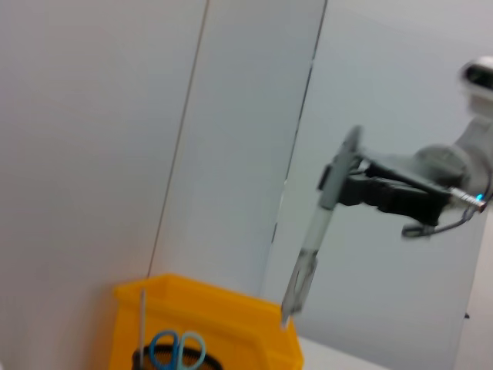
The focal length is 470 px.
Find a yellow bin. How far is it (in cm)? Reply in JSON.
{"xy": [256, 335], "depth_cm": 49.2}
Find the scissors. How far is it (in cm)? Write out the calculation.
Pixel: (179, 343)
Edge pixels: (149, 349), (206, 349)
Size in the image = 206 - 149 = 57 px
Physical size ≈ 5.3 cm
Distance = focal length * physical size / size in the image = 470 * 5.3 / 57 = 43.7 cm
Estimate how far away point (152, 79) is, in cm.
56.1
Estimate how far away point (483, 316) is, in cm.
236.6
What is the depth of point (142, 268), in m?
0.623
